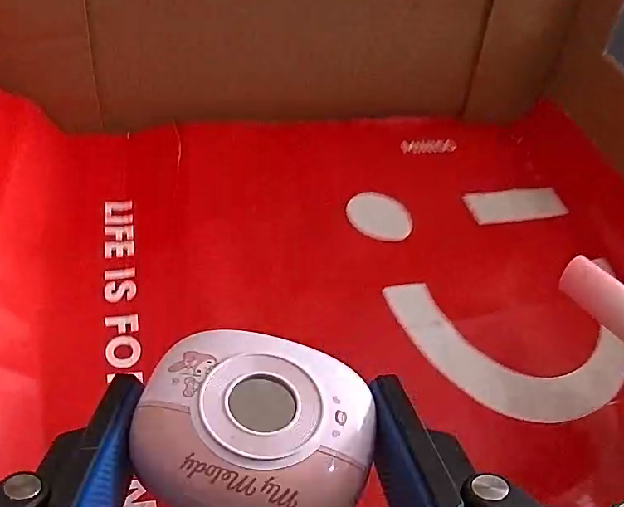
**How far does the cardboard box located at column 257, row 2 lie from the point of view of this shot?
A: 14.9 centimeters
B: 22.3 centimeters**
B

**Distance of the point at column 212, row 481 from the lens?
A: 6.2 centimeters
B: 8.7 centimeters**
B

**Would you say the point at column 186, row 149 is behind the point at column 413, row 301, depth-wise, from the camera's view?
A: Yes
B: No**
A

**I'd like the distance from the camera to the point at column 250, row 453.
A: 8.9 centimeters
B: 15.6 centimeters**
A

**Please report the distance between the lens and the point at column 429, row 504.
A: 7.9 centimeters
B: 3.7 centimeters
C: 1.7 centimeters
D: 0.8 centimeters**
A

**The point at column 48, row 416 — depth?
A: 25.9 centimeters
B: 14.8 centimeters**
B

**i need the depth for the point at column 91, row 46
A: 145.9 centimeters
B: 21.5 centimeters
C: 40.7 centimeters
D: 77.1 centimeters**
B

